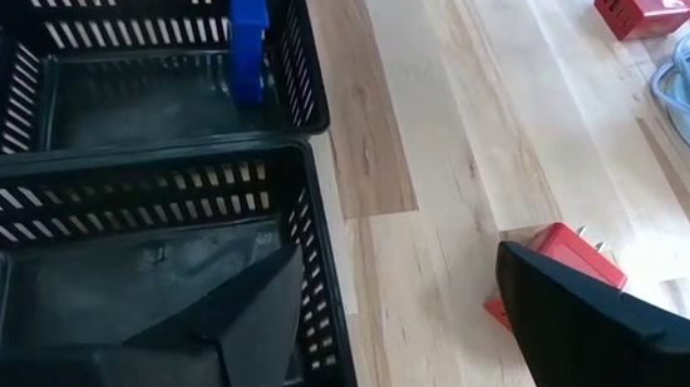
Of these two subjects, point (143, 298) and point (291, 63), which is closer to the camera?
point (143, 298)

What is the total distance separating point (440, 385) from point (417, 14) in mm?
242

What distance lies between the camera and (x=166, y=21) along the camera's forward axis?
23.2 cm

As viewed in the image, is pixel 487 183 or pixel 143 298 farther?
pixel 487 183

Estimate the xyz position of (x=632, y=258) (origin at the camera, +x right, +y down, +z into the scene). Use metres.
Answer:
(0.170, 0.039, 0.229)

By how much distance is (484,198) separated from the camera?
23.4cm

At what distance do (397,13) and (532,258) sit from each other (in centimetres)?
24.5

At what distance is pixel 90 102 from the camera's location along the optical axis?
229 mm

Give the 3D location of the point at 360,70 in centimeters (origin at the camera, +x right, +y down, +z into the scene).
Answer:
(1.1, -8.0, 26.2)

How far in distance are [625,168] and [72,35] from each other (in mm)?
342

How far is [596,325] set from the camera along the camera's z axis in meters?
0.065

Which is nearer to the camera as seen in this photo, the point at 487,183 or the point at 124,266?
the point at 124,266

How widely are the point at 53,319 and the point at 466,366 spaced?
189 millimetres

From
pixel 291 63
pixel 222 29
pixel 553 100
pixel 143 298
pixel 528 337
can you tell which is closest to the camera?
pixel 528 337

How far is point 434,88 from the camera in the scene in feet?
0.864

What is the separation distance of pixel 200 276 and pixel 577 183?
0.739 feet

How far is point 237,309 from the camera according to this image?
70mm

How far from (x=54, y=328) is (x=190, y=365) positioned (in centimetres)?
17.4

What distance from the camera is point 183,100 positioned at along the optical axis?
0.237 meters

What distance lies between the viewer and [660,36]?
1.021 ft

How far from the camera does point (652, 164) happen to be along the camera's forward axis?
0.850ft

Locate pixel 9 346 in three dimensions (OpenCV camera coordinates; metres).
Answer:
(-0.141, 0.065, 0.180)

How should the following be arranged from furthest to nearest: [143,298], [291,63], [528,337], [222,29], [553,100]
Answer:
[553,100] > [222,29] > [291,63] > [143,298] > [528,337]
